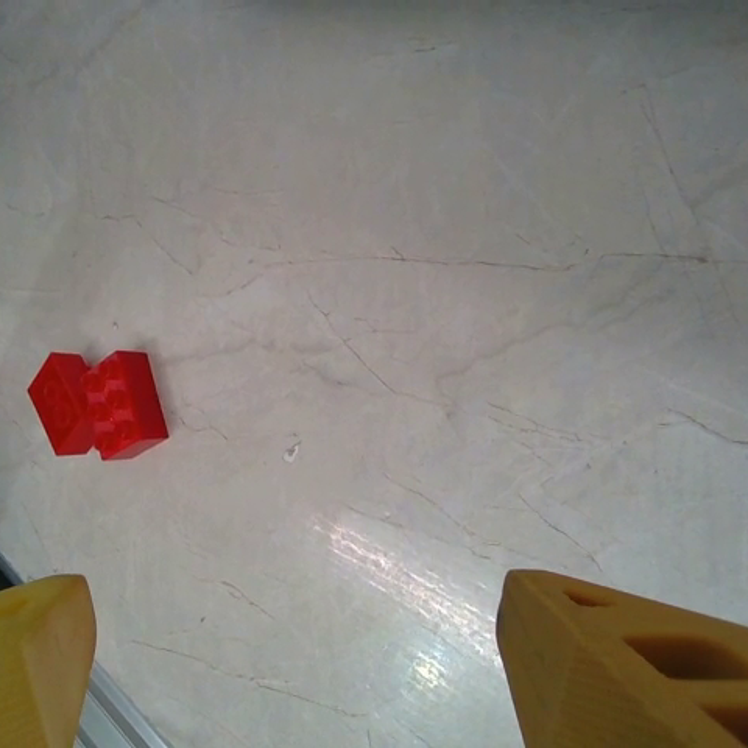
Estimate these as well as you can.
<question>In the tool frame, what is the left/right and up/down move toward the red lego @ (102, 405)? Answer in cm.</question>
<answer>Left by 9.4 cm; down by 7.7 cm.</answer>
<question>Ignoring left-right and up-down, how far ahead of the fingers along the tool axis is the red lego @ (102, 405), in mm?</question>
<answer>201 mm.</answer>
